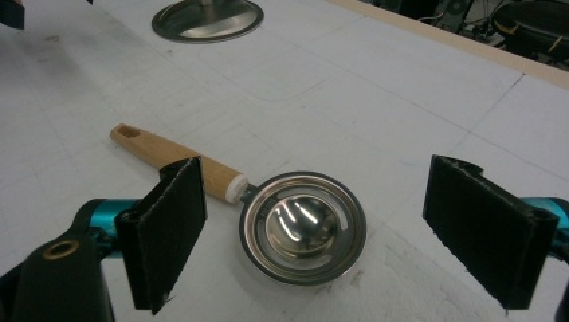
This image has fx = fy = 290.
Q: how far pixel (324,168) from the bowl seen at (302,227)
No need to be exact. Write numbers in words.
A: six centimetres
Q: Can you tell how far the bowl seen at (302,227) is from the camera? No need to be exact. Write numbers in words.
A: seventeen centimetres
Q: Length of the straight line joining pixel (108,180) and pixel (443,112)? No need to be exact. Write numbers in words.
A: twenty-eight centimetres
